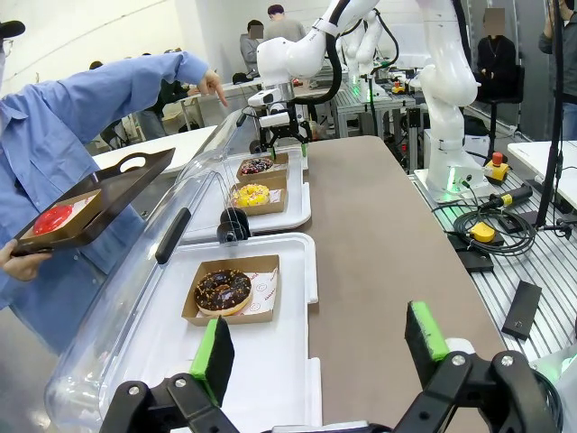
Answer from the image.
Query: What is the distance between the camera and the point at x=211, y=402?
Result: 0.082 m.
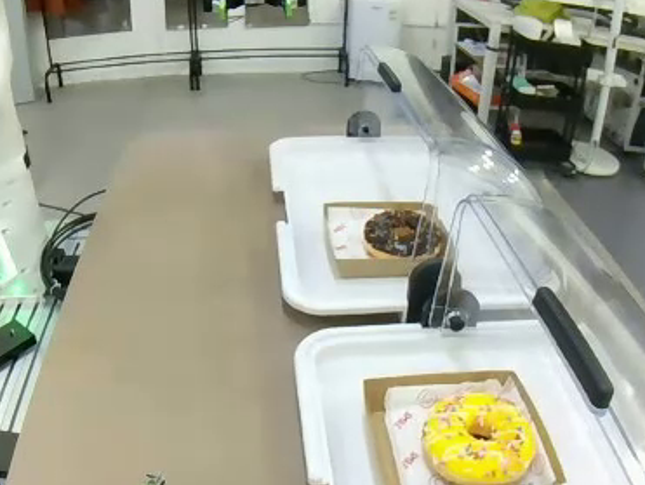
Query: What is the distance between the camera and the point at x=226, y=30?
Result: 4.170 m.
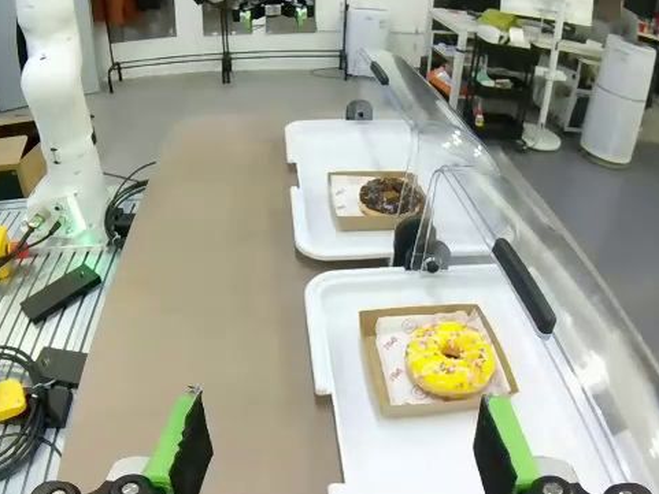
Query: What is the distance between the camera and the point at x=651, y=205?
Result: 2.598 m.
